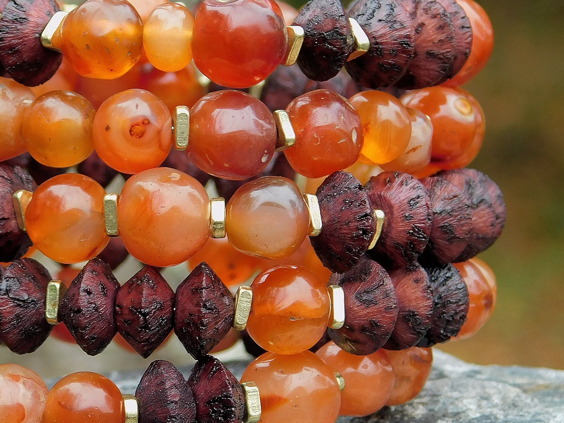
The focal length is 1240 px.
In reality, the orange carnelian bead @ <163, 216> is 1cm wide.
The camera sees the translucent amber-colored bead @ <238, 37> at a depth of 14cm.
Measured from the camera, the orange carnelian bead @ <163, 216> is 14cm away.
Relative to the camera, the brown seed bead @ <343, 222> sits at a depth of 15cm.
